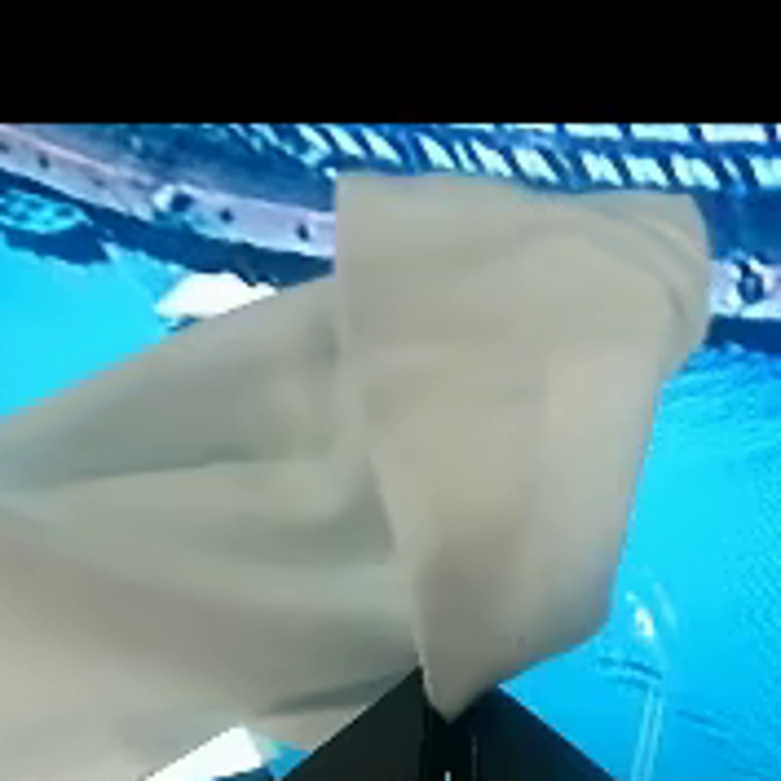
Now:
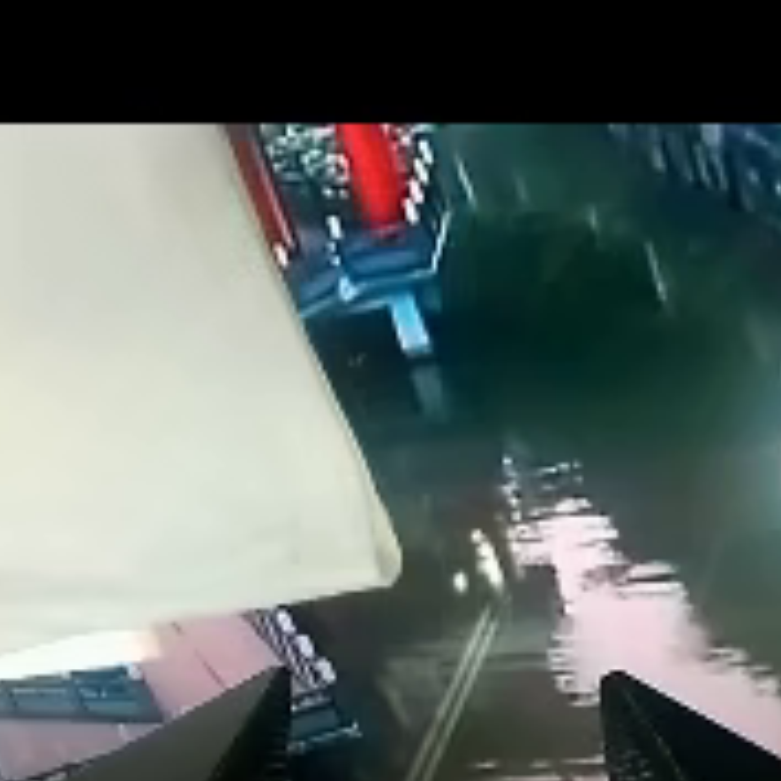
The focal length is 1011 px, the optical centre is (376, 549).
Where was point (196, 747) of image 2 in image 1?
on the gripper
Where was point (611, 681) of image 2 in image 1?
on the gripper
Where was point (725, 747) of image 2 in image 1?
on the gripper
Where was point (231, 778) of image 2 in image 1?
on the gripper
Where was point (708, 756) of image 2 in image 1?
on the gripper
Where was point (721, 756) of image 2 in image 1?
on the gripper
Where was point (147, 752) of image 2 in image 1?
on the gripper
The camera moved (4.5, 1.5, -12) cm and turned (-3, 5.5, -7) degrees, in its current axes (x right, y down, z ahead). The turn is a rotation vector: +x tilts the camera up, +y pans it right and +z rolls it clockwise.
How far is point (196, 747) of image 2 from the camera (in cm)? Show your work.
Same point in image 1: it moves with the camera, so can't triangulate
Depth by eye ≈ 12.8 cm
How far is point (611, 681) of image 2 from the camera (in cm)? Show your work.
Same point in image 1: it moves with the camera, so can't triangulate
Depth by eye ≈ 15.9 cm
